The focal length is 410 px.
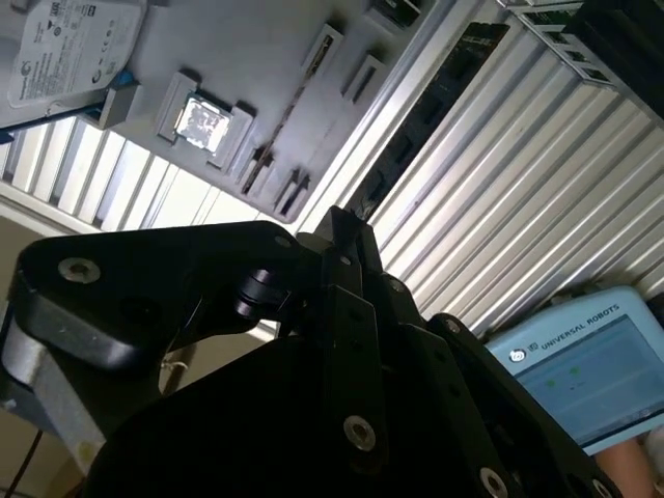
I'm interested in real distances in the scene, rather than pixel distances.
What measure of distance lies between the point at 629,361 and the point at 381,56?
0.385m

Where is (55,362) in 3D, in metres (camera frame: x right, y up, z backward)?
(-0.044, -0.018, -0.064)

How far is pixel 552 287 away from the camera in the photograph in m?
0.408

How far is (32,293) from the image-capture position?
0.063 meters

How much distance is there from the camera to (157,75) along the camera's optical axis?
0.307 m

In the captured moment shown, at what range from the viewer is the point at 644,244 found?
0.384 m

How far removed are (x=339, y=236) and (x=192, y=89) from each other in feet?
0.751

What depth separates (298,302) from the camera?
0.110 metres

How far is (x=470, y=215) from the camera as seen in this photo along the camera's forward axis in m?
0.371

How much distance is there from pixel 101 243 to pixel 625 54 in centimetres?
22.0

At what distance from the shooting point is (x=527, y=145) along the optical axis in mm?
340

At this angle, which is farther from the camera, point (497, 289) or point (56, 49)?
point (497, 289)

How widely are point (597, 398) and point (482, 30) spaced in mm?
452

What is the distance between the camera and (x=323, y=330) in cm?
8.3

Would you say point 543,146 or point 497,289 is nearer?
point 543,146

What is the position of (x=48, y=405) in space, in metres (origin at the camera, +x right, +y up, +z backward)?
(-0.047, -0.026, -0.067)

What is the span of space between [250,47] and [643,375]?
19.20 inches

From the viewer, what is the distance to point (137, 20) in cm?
27.5

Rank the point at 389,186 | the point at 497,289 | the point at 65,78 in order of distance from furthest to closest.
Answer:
1. the point at 497,289
2. the point at 65,78
3. the point at 389,186

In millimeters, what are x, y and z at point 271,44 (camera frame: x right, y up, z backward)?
(-44, 149, -297)

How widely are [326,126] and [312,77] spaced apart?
0.125ft

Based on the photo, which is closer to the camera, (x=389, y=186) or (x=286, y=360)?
(x=286, y=360)

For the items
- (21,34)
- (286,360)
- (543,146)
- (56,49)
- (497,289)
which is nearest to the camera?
(286,360)
